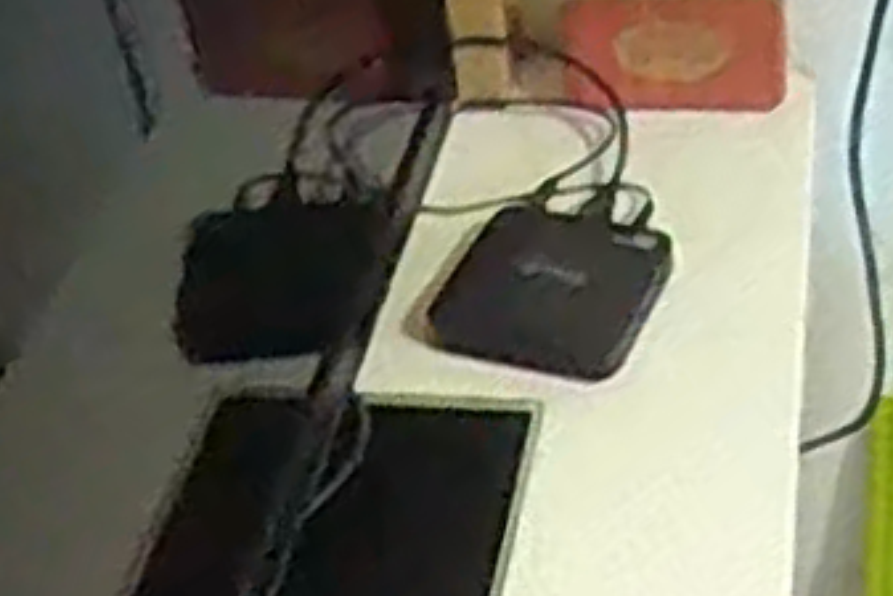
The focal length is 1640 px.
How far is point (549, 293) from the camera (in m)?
0.85
